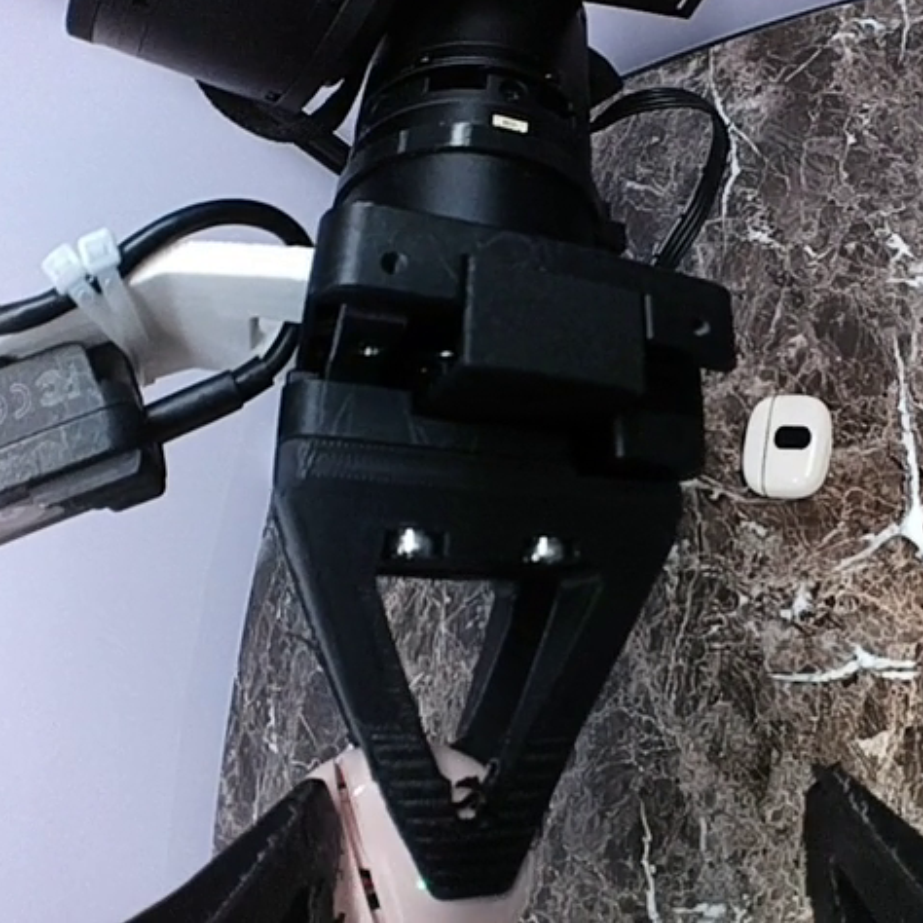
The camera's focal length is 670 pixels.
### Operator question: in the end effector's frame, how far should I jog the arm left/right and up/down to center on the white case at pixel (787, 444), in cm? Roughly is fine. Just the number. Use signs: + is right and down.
(11, 4)

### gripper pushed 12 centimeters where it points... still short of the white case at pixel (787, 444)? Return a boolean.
true

